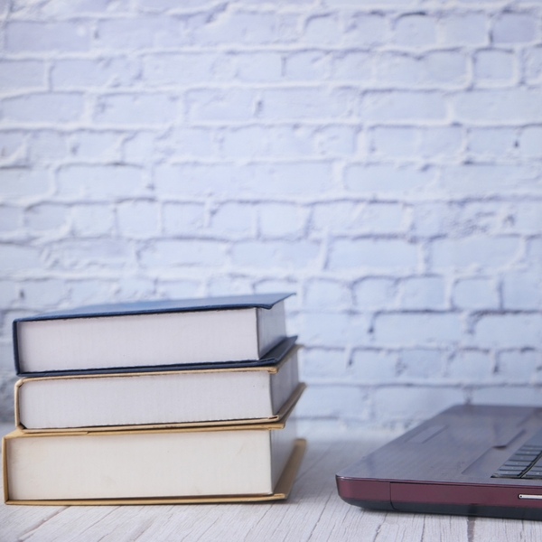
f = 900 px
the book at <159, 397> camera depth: 21in
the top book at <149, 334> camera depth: 21in
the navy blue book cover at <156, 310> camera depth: 21in
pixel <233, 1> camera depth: 31in
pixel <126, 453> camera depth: 21in
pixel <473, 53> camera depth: 30in
